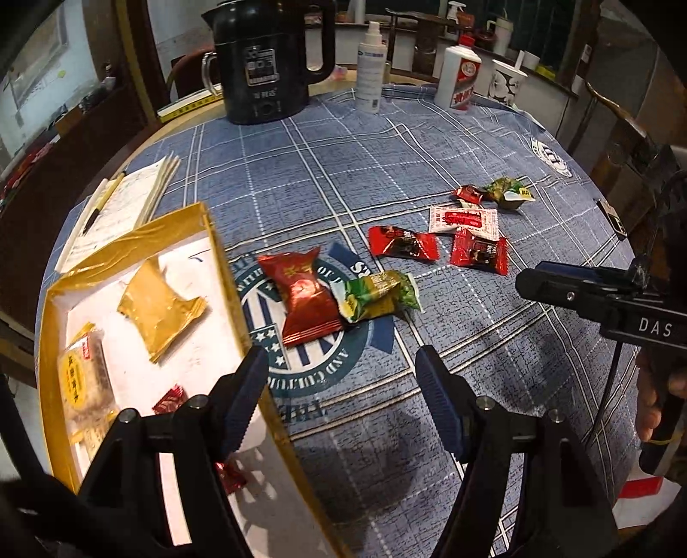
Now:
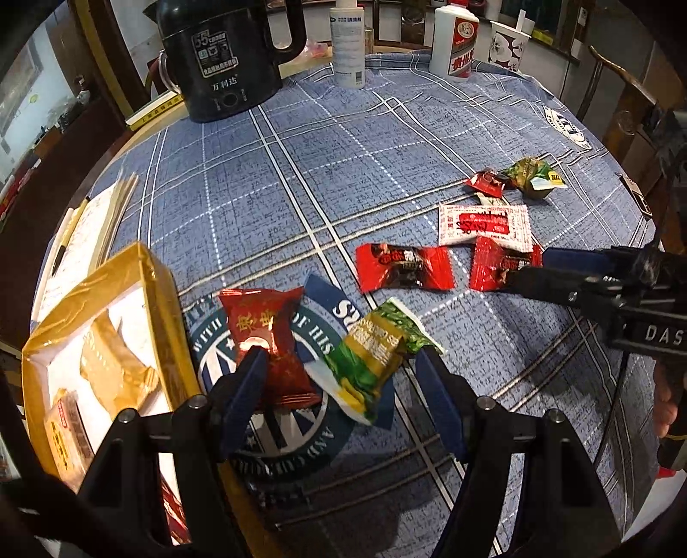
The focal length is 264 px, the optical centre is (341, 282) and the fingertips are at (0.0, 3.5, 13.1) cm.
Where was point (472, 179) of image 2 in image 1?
[458, 190]
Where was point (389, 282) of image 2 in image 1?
[392, 251]
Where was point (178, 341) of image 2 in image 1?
[230, 280]
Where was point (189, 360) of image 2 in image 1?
[236, 294]
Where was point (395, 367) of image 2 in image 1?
[394, 306]
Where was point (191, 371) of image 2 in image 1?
[237, 301]
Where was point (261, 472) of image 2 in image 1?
[286, 387]
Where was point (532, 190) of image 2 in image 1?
[505, 201]
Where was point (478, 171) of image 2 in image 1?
[463, 185]
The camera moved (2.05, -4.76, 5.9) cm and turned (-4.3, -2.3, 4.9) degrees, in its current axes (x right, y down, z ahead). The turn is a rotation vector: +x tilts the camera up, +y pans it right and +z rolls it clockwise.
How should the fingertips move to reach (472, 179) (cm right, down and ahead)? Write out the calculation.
In image 1: (458, 190)
Lens distortion: large, but it mostly cancels out here
Without the rotation = (458, 190) rotated by (4.3, 2.3, -4.9) degrees = (465, 154)
Disparity in y = 154 - 179 = -25 px
Pixels from centre = 154 - 282 = -128 px
Depth = (focal length * move down - pixels from centre * move ahead) / disparity = (264 * (-4.76) - (-128) * 5.9) / (-25) = (-1256.64 - (-755.2)) / (-25) = -501.44 / (-25) = 20.1 cm
Right of the camera ~ 11.7 cm
Down from the camera ~ -9.3 cm
Offset = (right, down, depth) - fingertips = (11.7, -9.3, 20.1) - (0.0, 3.5, 13.1) = (11.7, -12.8, 7.0) cm
Would closing now pinch that exact spot? no
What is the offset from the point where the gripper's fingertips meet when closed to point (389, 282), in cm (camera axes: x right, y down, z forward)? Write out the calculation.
In image 1: (392, 251)
Lens distortion: small
Without the rotation = (392, 251) rotated by (4.3, 2.3, -4.9) degrees = (400, 226)
Disparity in y = 226 - 282 = -56 px
Pixels from centre = 226 - 282 = -56 px
Depth = (focal length * move down - pixels from centre * move ahead) / disparity = (264 * (-4.76) - (-56) * 5.9) / (-56) = (-1256.64 - (-330.4)) / (-56) = -926.24 / (-56) = 16.5 cm
Right of the camera = (x - centre x) * depth / focal length = (389 - 341) * 16.5 / 264 = 3.0 cm
Down from the camera = (y - centre y) * depth / focal length = (282 - 282) * 16.5 / 264 = 0.0 cm
Offset = (right, down, depth) - fingertips = (3.0, 0.0, 16.5) - (0.0, 3.5, 13.1) = (3.0, -3.5, 3.4) cm
Would closing now pinch that exact spot? no
